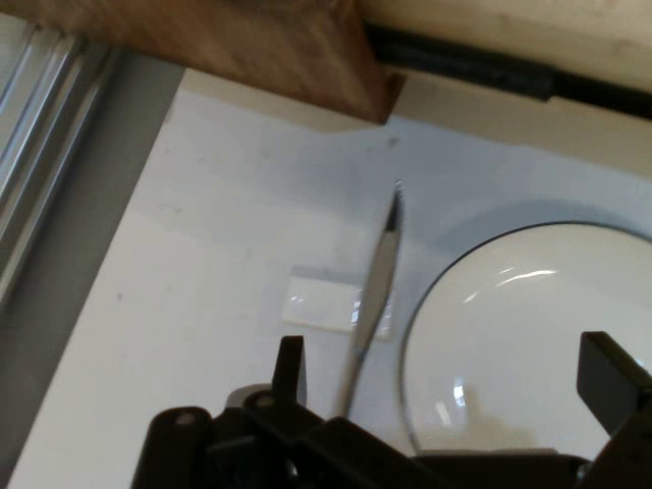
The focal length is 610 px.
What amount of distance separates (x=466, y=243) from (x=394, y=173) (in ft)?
0.225

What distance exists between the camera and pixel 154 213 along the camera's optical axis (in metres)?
0.462

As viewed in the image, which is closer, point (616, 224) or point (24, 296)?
point (616, 224)

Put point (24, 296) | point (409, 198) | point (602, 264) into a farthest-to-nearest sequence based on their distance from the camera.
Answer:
point (24, 296), point (409, 198), point (602, 264)

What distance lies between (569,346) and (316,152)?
20.9cm

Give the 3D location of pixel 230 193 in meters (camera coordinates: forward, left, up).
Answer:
(0.449, 0.070, 0.037)

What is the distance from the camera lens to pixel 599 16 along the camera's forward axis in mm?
267

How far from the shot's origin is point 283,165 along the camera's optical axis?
0.442 metres

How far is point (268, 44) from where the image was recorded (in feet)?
1.193

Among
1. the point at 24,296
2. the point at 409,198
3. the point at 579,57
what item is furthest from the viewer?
the point at 24,296

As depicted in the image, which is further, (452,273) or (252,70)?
(252,70)

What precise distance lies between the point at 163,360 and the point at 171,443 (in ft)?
1.083

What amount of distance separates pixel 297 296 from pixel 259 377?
6.0 centimetres

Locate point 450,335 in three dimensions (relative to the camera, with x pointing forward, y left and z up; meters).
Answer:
(0.365, -0.073, -0.054)

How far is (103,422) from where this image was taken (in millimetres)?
430

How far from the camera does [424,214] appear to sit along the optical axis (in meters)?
0.404

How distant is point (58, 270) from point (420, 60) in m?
0.319

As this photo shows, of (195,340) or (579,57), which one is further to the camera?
(195,340)

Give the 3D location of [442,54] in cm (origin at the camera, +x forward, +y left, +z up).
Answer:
(33.3, -6.2, 10.2)

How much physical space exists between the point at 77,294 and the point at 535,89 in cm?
35.3

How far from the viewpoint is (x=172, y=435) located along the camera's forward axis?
0.381ft

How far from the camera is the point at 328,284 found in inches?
15.57

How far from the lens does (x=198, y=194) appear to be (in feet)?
1.495
